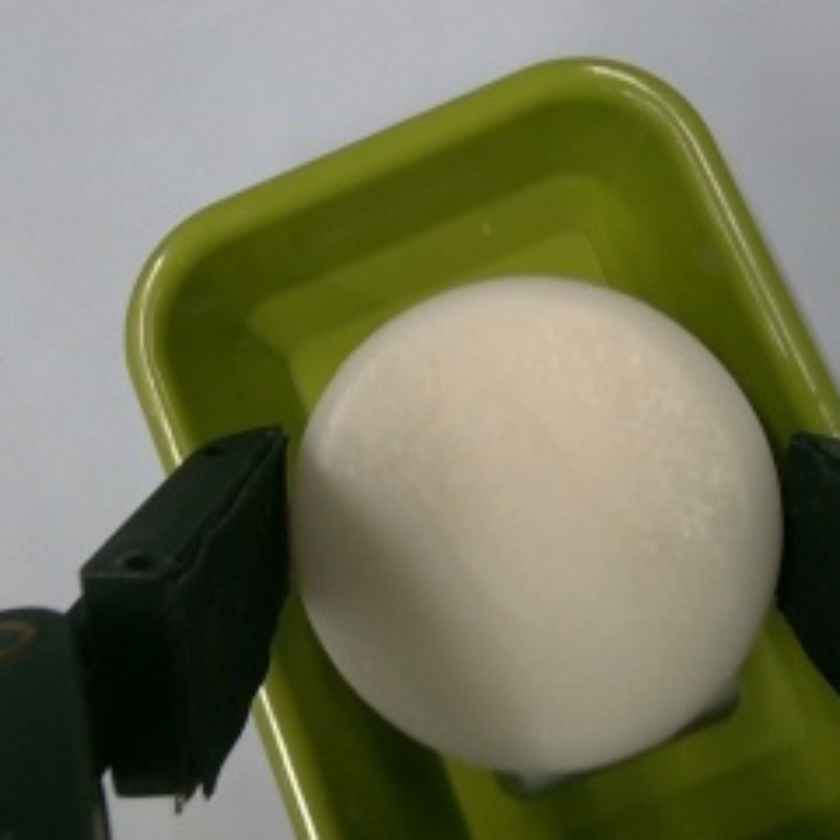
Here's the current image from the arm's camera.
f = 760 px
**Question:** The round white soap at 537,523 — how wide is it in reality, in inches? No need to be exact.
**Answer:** Approximately 2 in.

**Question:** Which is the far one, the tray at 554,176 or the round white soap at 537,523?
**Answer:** The tray, it's more distant.

